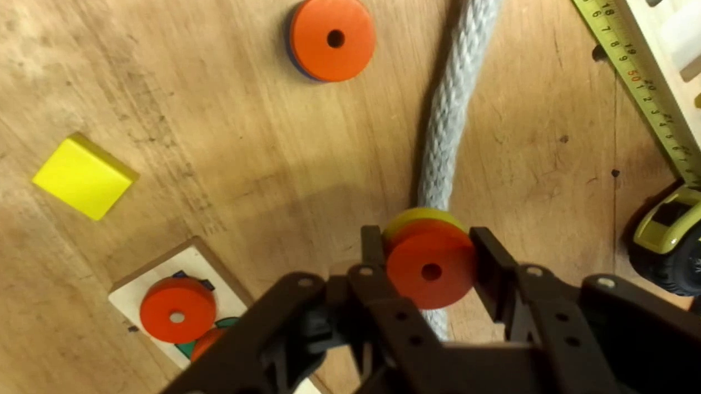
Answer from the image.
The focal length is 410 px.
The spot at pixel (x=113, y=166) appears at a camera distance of 19.1 centimetres.
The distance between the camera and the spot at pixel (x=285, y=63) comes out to 19.5 centimetres.
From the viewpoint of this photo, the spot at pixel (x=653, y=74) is 21.5 centimetres away.
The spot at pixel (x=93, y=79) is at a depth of 18.3 centimetres.
